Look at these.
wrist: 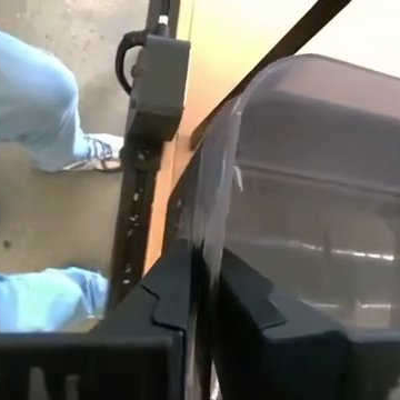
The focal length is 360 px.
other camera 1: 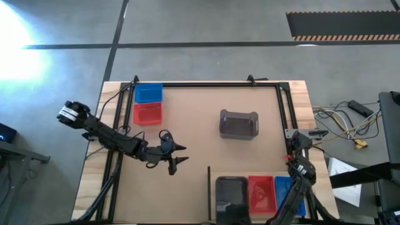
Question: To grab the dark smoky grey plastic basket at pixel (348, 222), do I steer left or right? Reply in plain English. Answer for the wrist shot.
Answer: The answer is right.

